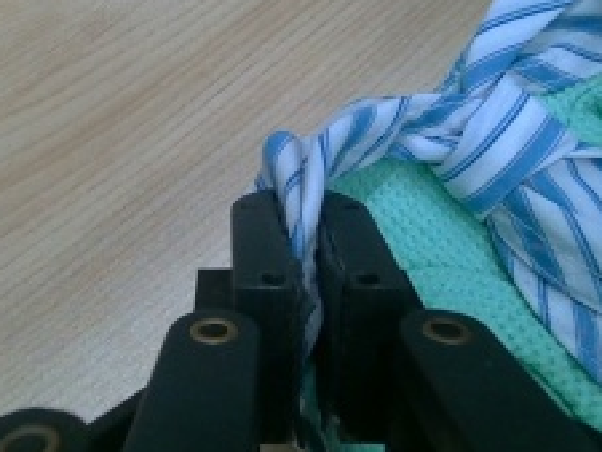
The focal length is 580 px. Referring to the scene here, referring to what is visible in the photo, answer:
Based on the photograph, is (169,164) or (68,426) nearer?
(68,426)

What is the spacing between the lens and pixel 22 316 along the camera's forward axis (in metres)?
0.13

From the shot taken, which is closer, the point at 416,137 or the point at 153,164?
the point at 416,137

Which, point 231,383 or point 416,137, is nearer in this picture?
point 231,383

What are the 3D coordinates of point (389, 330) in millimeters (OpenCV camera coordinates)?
(11, 13, 76)

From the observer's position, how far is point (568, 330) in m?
0.11

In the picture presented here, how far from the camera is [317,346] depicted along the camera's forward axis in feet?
0.29

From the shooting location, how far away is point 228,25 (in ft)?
0.52

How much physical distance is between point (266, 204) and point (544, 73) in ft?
0.20

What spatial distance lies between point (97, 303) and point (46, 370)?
0.02m

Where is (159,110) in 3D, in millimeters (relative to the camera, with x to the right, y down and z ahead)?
(-37, -30, 148)

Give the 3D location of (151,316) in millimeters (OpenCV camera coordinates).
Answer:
(-34, 21, 130)

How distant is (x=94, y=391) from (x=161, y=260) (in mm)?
33

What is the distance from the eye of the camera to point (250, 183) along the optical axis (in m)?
0.14

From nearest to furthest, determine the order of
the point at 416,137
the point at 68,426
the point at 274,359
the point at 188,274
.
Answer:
the point at 68,426 < the point at 274,359 < the point at 416,137 < the point at 188,274

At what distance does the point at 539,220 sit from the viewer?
10.7cm

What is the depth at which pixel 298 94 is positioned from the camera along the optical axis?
154 millimetres

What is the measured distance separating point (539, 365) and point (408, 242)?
3.1 centimetres

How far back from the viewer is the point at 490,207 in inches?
4.21

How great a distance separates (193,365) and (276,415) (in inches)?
0.81

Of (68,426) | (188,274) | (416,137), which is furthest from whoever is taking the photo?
(188,274)

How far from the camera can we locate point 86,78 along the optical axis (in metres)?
0.15

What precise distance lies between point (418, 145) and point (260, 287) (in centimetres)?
4.2
